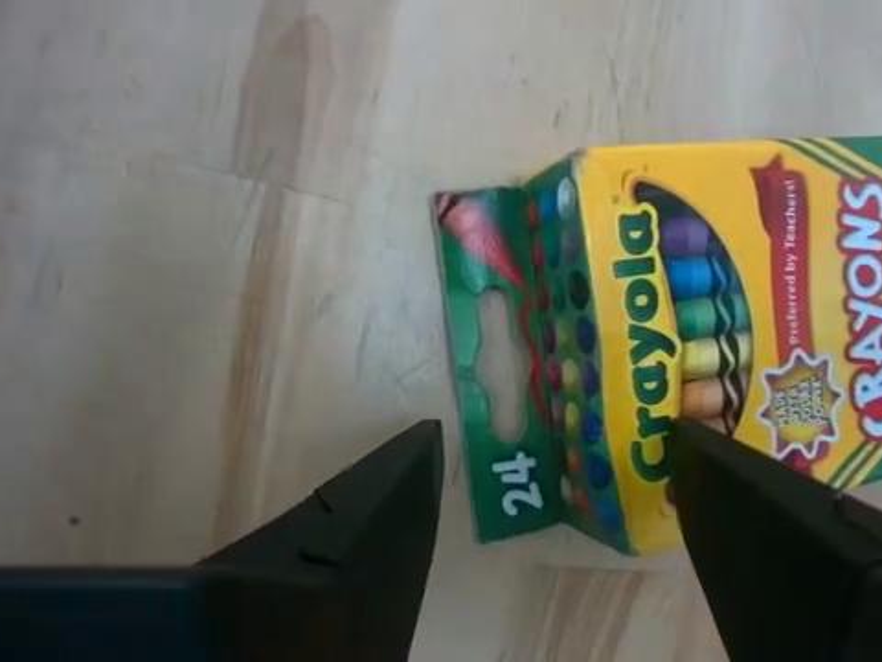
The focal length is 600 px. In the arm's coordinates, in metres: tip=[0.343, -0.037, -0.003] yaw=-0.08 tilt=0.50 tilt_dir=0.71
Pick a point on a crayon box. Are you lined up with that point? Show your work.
Crayon box: pixel (730, 278)
Where the gripper would land: (559, 440)
Offset right in the image ≈ 0.024 m
Offset up in the image ≈ 0.029 m
Image right, in the arm's axes = (cos(yaw), sin(yaw)) = (cos(-0.08), sin(-0.08)) = (0.997, -0.080)
Image up, in the arm's axes = (-sin(yaw), cos(yaw)) = (0.080, 0.997)
Move = offset right · image right + offset up · image up = 0.024 · (0.997, -0.080) + 0.029 · (0.080, 0.997) = (0.026, 0.027) m
Target = tip + move = (0.343, -0.037) + (0.026, 0.027) = (0.369, -0.010) m
Length of the move = √(0.026² + 0.027²) = 0.037 m
Lined up (within 0.02 m)? 0.037 ≥ 0.02, so no
